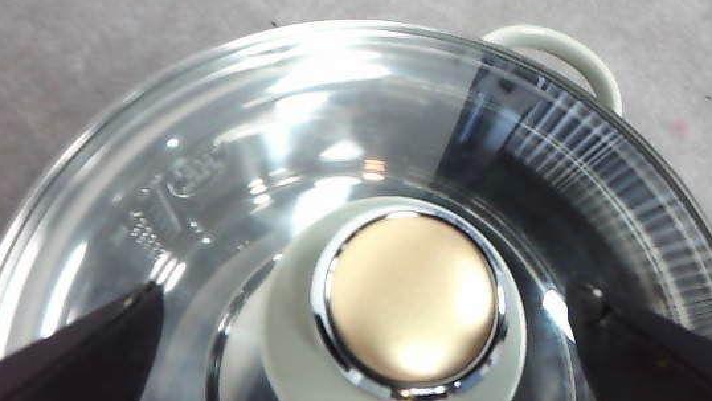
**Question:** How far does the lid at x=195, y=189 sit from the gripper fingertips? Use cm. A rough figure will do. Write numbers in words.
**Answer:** Twelve centimetres

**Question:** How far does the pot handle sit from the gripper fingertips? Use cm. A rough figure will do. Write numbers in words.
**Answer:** Eighteen centimetres

